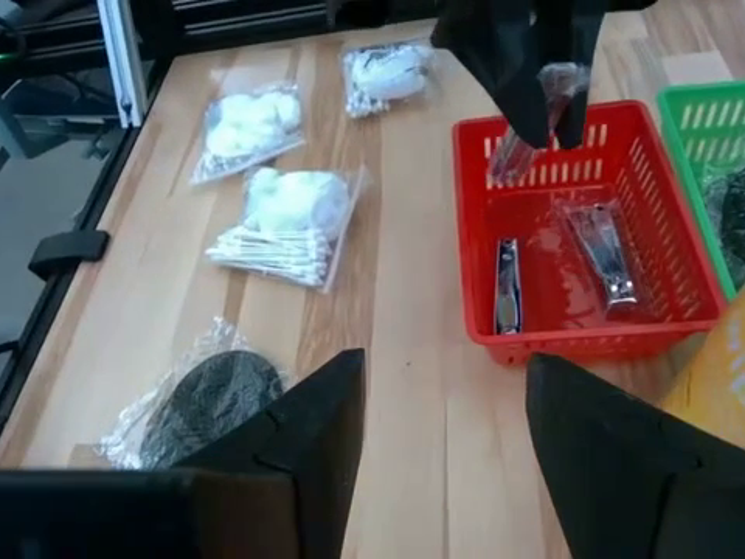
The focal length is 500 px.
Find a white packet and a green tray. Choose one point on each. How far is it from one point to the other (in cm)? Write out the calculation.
White packet: at (253, 131), depth ≈ 40.0 cm
Green tray: at (730, 118), depth ≈ 30.1 cm
Gap across the image ≈ 31.8 cm
Depth gap = 40.0 − 30.1 = 9.9 cm
Distance = √(gap across the image² + depth gap²) = √(31.8² + 9.9²) = 33.3 cm
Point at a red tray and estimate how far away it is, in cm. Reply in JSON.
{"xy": [616, 170], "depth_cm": 32.0}
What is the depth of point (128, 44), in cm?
45.9
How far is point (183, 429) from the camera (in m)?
0.279
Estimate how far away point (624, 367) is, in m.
0.265
